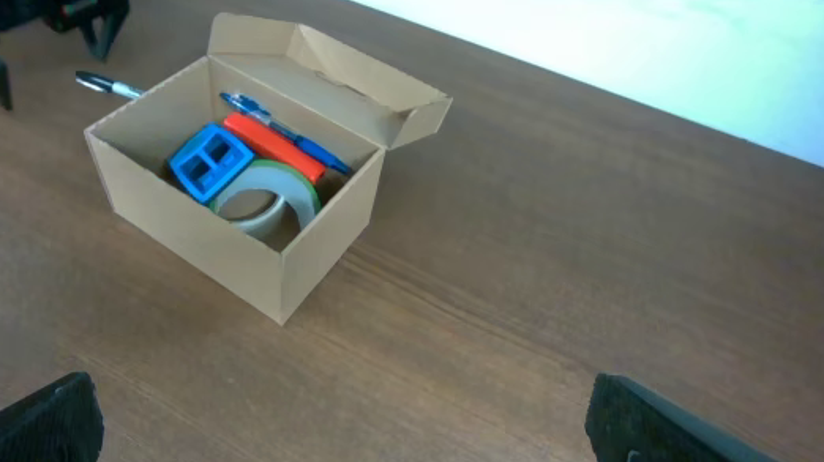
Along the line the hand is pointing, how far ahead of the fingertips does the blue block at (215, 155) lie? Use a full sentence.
Looking down the gripper's axis, the fingertips are behind the blue block at (215, 155) by 31.7 cm.
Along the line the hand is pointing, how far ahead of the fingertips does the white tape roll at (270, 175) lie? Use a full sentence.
Looking down the gripper's axis, the fingertips are behind the white tape roll at (270, 175) by 32.2 cm.
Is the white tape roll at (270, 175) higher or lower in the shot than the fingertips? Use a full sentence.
The white tape roll at (270, 175) is higher in the shot.
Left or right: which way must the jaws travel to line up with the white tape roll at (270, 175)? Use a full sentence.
In this image, the white tape roll at (270, 175) sits on the gripper's left.
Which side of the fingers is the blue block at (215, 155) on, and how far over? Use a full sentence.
The lateral move that lines the hand up with the blue block at (215, 155) is 10.9 cm left.
